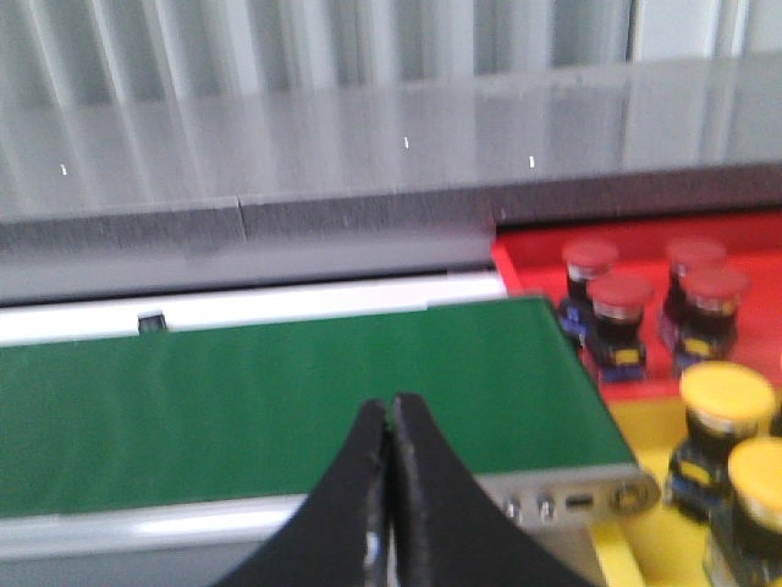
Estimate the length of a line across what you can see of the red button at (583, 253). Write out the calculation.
True span ≈ 3.6 cm
Edge pixels: (562, 253), (617, 253)
Span in the image = 617 − 562 = 55 px
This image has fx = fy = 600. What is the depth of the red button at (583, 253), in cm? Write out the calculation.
Distance = focal length × true span ÷ span in the image = 600 × 3.6 ÷ 55 = 39.3 cm
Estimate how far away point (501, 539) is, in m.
0.069
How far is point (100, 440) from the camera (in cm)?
29.1
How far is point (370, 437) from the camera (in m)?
0.096
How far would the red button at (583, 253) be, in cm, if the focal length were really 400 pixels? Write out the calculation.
Distance = focal length × true span ÷ span in the image = 400 × 3.6 ÷ 55 = 26.2 cm
